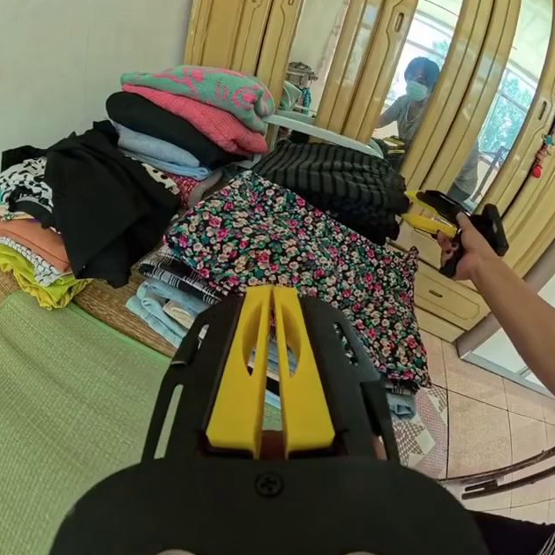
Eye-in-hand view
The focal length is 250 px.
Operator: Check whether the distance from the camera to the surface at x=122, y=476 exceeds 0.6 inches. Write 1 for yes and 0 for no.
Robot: 1
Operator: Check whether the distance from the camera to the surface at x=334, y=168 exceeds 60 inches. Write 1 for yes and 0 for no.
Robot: 0
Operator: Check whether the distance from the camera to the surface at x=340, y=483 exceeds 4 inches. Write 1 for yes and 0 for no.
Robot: 0
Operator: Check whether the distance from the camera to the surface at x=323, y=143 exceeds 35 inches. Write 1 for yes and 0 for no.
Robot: 1
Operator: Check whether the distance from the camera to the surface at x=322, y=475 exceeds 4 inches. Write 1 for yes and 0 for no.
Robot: 0
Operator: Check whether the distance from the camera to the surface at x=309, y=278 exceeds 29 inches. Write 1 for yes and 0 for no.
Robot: 0
